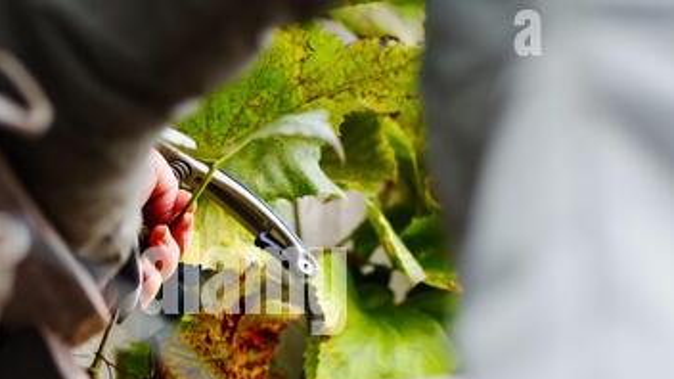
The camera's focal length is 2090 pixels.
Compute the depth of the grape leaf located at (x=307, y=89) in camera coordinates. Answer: 1.11 metres from the camera.
